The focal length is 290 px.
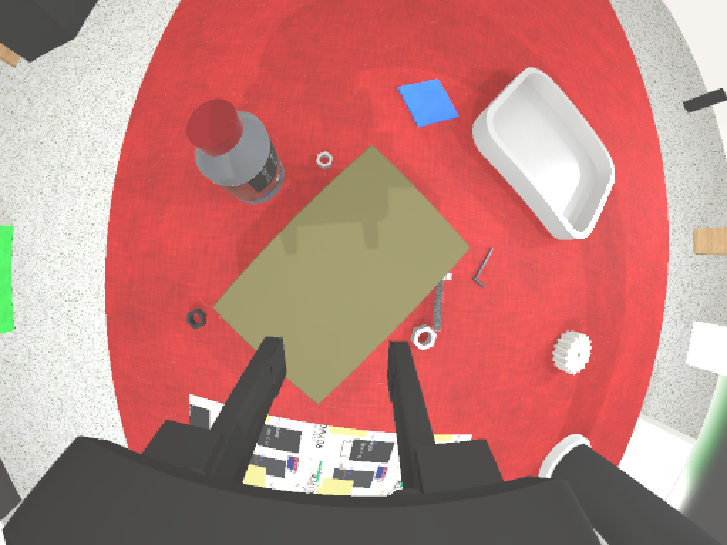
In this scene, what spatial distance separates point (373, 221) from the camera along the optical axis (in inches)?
7.18

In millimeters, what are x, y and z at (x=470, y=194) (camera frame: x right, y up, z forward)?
(101, 74, 258)

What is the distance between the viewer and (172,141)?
0.728 feet

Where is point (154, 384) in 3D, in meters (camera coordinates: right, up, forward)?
(-0.212, -0.114, 0.229)

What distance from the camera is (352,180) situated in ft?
0.590

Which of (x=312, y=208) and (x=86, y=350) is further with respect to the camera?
(x=86, y=350)

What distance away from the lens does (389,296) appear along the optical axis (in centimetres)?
18.6

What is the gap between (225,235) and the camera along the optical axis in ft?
0.767

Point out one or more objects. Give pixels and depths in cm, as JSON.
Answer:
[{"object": "tile", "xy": [427, 103], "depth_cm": 24.7}, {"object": "bottle", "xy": [235, 151], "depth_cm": 14.5}, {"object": "nut", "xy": [427, 342], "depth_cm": 25.4}, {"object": "box", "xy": [343, 273], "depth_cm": 18.2}, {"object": "bolt", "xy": [438, 303], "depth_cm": 24.6}, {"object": "hex key", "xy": [481, 268], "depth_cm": 25.9}]

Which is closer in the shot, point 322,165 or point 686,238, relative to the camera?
point 322,165

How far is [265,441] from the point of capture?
0.804 feet

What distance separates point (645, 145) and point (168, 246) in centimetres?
68.4

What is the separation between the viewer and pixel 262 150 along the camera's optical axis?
160 mm

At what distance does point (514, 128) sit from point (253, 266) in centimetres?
28.7

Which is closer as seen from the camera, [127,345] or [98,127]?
[127,345]

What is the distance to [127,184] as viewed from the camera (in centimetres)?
21.7

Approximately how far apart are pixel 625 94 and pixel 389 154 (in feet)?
1.539

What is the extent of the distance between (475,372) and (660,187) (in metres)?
0.475
